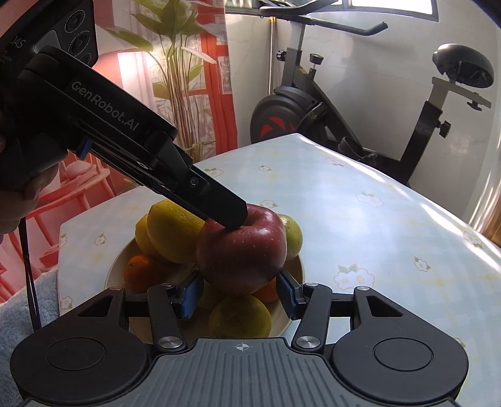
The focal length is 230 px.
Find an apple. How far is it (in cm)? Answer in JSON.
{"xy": [241, 254], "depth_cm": 11.5}
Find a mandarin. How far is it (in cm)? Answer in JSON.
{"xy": [139, 272], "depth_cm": 20.8}
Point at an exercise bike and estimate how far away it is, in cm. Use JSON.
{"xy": [334, 117], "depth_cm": 76.5}
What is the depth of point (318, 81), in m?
1.002
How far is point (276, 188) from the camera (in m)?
0.368
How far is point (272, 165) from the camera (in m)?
0.433
